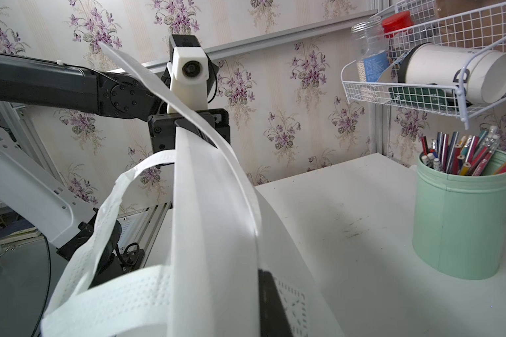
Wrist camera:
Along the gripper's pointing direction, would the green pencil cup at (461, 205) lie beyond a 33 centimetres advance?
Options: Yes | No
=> No
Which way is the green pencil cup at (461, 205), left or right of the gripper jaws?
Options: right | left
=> right
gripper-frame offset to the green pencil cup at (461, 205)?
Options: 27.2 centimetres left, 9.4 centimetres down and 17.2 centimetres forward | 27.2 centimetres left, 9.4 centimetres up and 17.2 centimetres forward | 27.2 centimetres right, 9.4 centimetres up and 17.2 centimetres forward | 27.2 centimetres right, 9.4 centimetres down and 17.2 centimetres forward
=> 27.2 centimetres right, 9.4 centimetres down and 17.2 centimetres forward
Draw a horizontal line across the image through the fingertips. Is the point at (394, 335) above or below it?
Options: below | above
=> below
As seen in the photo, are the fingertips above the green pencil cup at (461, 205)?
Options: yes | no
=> no
